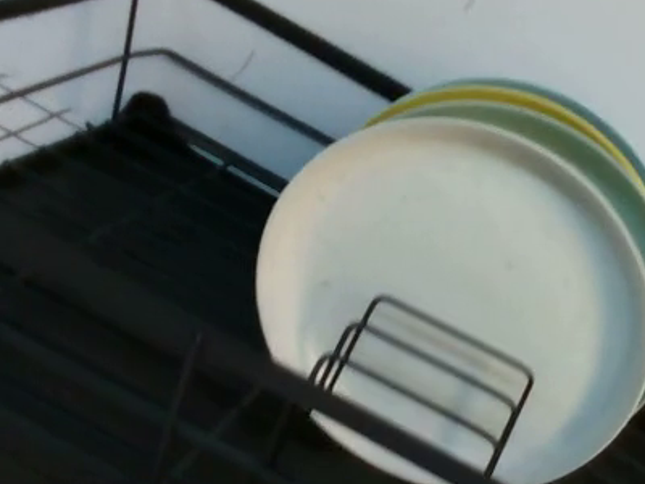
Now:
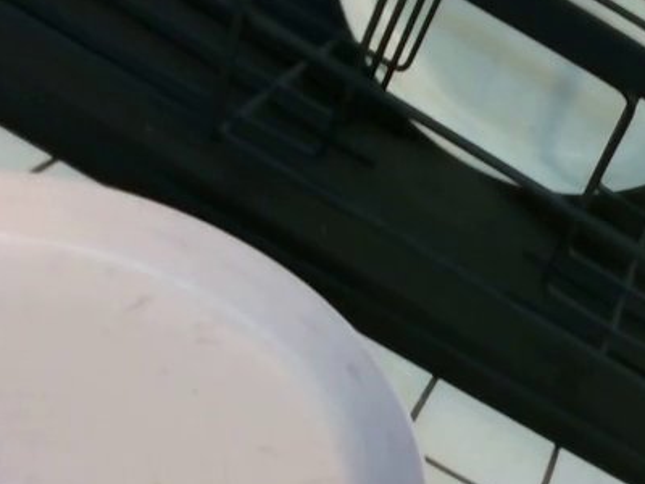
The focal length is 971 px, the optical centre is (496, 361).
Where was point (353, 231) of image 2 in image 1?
out of view
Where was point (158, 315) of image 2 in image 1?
out of view
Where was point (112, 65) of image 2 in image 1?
[73, 432]
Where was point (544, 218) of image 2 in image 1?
out of view
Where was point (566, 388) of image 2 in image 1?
out of view
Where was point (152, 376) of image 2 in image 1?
out of view
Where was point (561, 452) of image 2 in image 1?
out of view
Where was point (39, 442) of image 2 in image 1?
out of view
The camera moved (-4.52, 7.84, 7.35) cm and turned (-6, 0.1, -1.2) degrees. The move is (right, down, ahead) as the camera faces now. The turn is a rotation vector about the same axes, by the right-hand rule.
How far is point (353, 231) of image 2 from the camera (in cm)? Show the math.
In image 1: out of view, so can't triangulate
Depth by eye: about 31.8 cm
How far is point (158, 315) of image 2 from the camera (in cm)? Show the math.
In image 1: out of view, so can't triangulate
Depth by eye: about 27.3 cm
